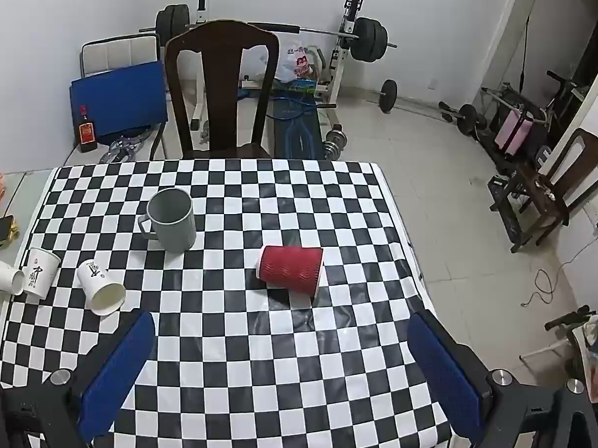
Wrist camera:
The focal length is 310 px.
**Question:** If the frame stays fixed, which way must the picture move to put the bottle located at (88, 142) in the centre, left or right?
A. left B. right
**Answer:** B

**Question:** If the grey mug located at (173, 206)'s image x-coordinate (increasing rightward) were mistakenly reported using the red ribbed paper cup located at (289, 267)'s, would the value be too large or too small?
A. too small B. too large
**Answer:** B

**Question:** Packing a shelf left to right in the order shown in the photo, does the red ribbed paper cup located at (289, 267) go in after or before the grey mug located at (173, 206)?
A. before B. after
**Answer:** B

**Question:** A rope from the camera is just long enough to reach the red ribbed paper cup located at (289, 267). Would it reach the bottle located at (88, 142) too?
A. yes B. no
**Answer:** B

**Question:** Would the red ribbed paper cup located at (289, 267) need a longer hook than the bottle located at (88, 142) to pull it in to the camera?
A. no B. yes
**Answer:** A

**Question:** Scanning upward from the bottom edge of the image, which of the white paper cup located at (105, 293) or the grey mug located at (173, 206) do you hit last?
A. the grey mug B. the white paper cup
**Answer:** A

